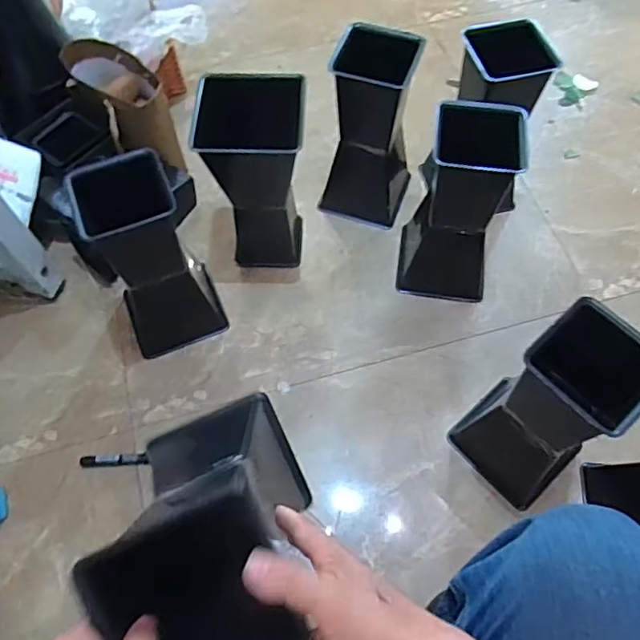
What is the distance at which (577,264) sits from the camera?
38.64 inches

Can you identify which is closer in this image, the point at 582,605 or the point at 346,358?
the point at 582,605

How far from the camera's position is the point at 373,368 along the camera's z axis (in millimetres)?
895

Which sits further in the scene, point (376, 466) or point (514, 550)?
point (376, 466)

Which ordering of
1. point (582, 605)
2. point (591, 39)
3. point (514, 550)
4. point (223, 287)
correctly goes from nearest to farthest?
point (582, 605)
point (514, 550)
point (223, 287)
point (591, 39)

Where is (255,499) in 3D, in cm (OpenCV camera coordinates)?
(-5.6, 15.7, 48.6)

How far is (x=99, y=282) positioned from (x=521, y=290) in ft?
2.42

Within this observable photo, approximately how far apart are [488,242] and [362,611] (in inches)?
31.33

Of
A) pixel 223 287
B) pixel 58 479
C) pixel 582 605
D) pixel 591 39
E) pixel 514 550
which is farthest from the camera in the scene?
pixel 591 39

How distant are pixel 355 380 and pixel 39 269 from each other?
1.763 ft

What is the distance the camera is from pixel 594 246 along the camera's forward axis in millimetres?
1006

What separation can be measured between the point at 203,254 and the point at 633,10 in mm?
1169

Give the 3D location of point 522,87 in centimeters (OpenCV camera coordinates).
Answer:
(29.8, -34.3, 81.9)

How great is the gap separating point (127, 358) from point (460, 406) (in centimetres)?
53.5

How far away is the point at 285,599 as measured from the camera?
316mm

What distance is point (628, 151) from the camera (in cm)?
109.5

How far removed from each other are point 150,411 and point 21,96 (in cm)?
58.7

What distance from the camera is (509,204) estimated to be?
1.03m

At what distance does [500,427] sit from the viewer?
78.4 cm

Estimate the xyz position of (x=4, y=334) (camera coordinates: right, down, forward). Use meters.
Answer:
(-0.522, 0.025, 0.920)

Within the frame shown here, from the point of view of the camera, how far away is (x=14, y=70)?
3.042 ft

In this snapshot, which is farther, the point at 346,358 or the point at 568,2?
the point at 568,2

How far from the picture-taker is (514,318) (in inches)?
36.56
